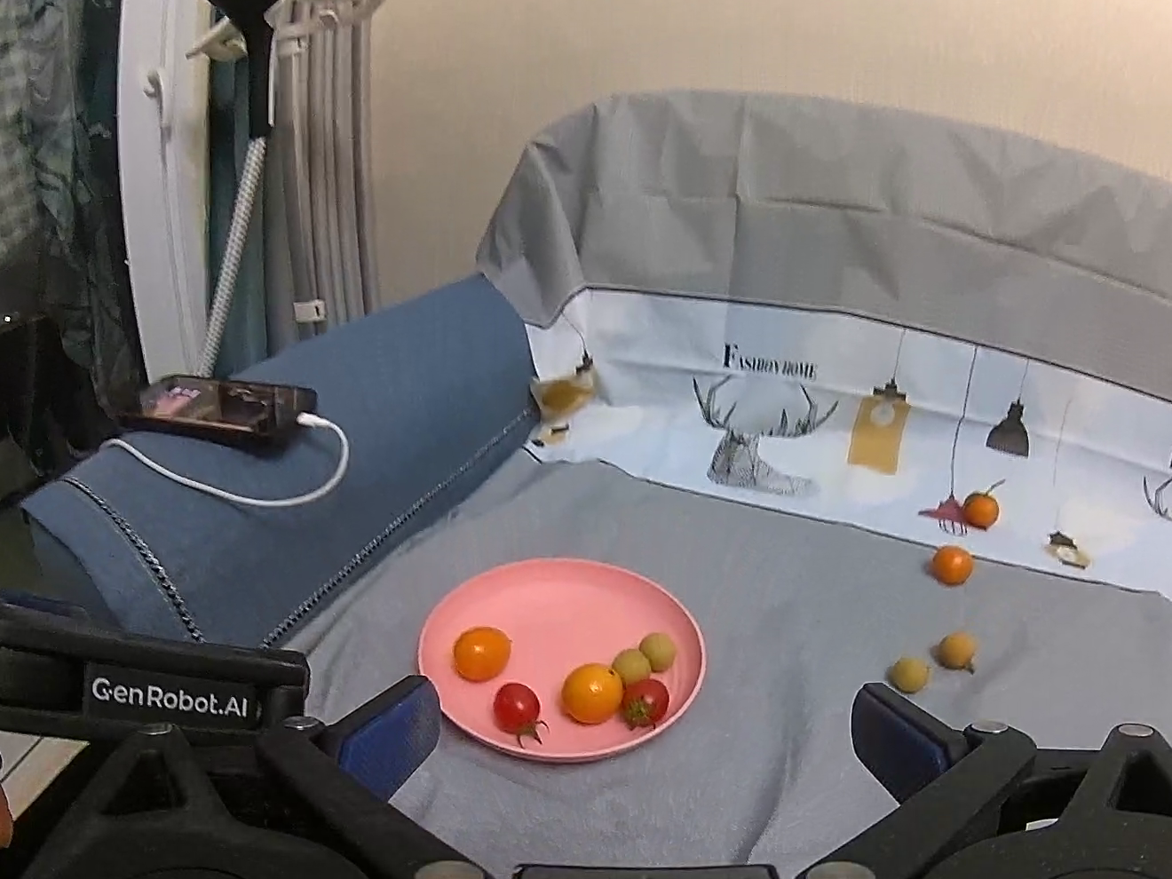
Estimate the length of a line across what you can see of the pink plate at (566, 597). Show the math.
Real size ≈ 19.9 cm
Edges: (416, 660), (707, 660)
Size in pixels = 707 − 416 = 291 px
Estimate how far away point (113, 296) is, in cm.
139.7
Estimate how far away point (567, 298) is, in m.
0.748
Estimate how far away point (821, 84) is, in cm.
74.9
